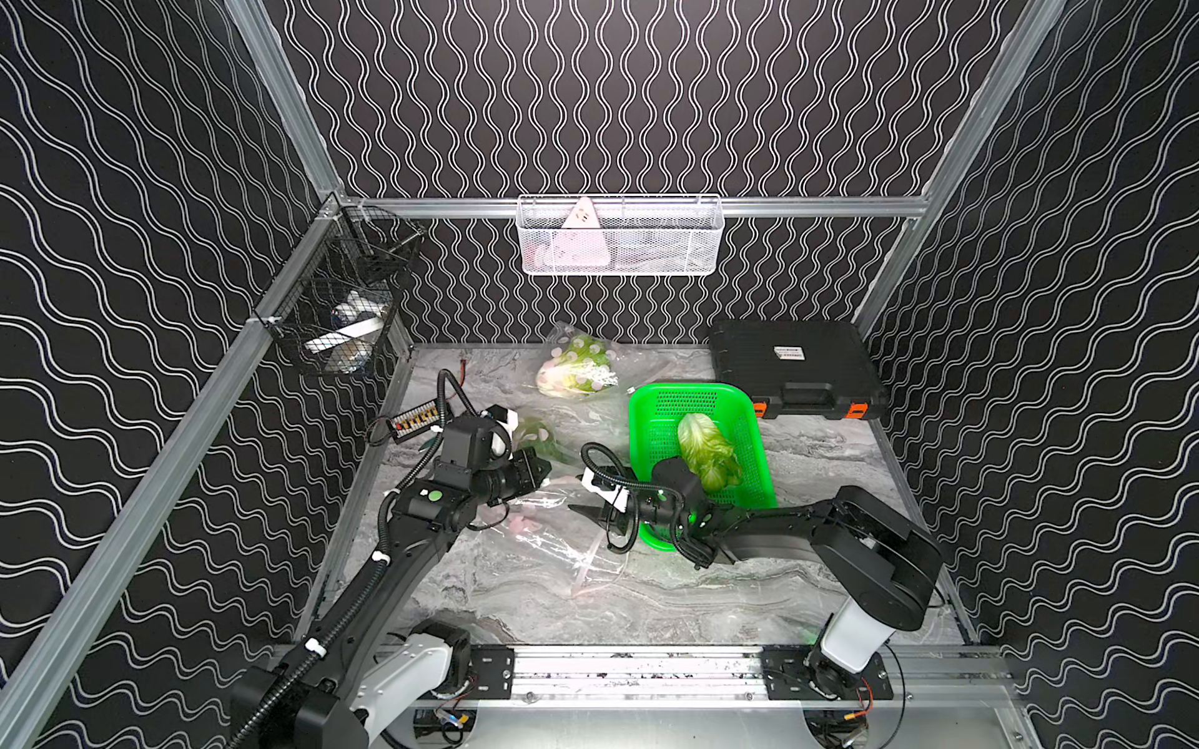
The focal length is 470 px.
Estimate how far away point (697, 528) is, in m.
0.696
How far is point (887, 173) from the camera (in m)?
0.919
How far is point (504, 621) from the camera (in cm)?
81.2
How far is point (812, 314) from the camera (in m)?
1.196
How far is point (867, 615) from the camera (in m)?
0.501
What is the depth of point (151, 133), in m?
0.557
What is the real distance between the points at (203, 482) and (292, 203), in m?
0.503
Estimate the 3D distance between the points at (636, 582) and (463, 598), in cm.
31.4
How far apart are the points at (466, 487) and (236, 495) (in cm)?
38.5
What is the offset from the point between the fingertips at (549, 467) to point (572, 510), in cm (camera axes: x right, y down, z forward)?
4.0, 7.1, -0.5
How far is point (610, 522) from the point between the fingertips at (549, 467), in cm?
14.2
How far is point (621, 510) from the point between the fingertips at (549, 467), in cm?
14.6
